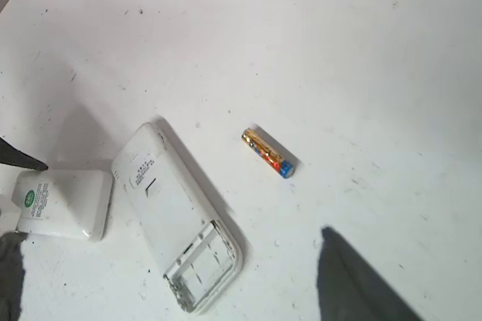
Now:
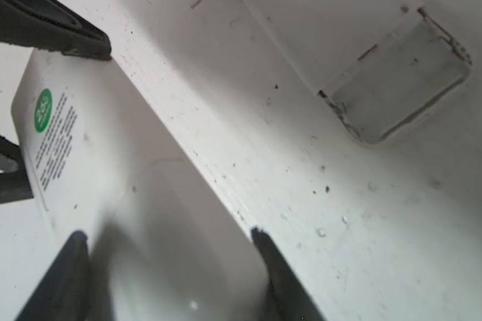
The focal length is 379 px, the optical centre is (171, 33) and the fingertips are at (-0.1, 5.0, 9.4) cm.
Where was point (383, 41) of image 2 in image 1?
[194, 242]
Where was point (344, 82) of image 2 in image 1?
[176, 269]
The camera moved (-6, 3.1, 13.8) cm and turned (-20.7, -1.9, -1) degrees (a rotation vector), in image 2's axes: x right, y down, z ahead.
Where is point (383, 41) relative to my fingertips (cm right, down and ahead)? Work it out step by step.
Match in image 1: (194, 242)
Lens distortion: small
With the camera's turn undone = (194, 242) rotated by (20.7, 1.9, 1) degrees = (201, 88)
Shift in x = 201 - 383 = -182 px
Pixels from centre = 201 - 171 = 30 px
Depth = (focal length * move right - pixels from centre * move ahead) / shift = (379 * (-6) - 30 * 13.8) / (-182) = (-2274 - 414) / (-182) = -2688 / (-182) = 14.8 cm
Right of the camera = (x - centre x) * depth / focal length = (383 - 171) * 14.8 / 379 = 8.3 cm
Down from the camera = (y - centre y) * depth / focal length = (41 - 33) * 14.8 / 379 = 0.3 cm
From the fingertips = (right, down, depth) - fingertips = (8.3, 0.3, 14.8) - (-0.1, 5.0, 9.4) = (8.4, -4.7, 5.4) cm
Between the fingers? no
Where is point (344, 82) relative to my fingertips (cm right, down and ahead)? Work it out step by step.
Match in image 1: (176, 269)
Lens distortion: small
With the camera's turn undone = (176, 269) rotated by (20.7, 1.9, 1) degrees = (185, 108)
Shift in x = 185 - 344 = -159 px
Pixels from centre = 185 - 171 = 14 px
Depth = (focal length * move right - pixels from centre * move ahead) / shift = (379 * (-6) - 14 * 13.8) / (-159) = (-2274 - 193.2) / (-159) = -2467.2 / (-159) = 15.5 cm
Right of the camera = (x - centre x) * depth / focal length = (344 - 171) * 15.5 / 379 = 7.1 cm
Down from the camera = (y - centre y) * depth / focal length = (82 - 33) * 15.5 / 379 = 2.0 cm
From the fingertips = (right, down, depth) - fingertips = (7.1, 2.0, 15.5) - (-0.1, 5.0, 9.4) = (7.2, -3.0, 6.1) cm
Between the fingers? no
